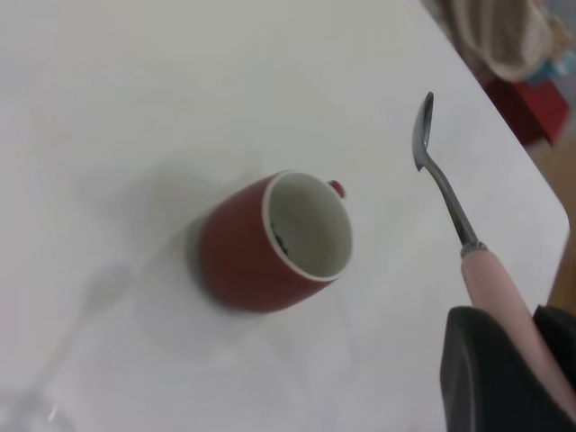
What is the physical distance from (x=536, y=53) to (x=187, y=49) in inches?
34.42

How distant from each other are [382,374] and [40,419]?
0.930ft

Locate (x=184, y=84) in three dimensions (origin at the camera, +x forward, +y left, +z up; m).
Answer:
(0.460, 0.091, 0.115)

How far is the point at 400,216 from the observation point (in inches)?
23.06

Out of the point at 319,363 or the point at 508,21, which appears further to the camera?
the point at 508,21

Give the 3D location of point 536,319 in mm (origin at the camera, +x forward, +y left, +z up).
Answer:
(121, -53, -21)

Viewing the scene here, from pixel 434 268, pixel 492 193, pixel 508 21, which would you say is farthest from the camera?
pixel 508 21

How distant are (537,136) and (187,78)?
1.29m

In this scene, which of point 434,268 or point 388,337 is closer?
point 388,337

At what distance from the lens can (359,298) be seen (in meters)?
0.50

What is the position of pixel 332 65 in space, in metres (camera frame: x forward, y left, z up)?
(0.603, -0.042, 0.172)

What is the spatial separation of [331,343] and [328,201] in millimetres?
140

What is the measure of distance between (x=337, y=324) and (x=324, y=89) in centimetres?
25.0

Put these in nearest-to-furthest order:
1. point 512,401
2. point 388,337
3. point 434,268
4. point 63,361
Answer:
point 512,401, point 63,361, point 388,337, point 434,268

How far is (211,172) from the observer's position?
44.6 centimetres

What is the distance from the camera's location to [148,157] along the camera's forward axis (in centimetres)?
41.4

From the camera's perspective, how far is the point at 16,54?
14.85 inches

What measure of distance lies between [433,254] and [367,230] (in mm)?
100

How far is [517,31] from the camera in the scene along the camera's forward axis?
1.06 meters

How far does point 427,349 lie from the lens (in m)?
0.54

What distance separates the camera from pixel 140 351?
1.185 feet

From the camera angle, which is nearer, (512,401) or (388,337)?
(512,401)

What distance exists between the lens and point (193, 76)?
18.46 inches
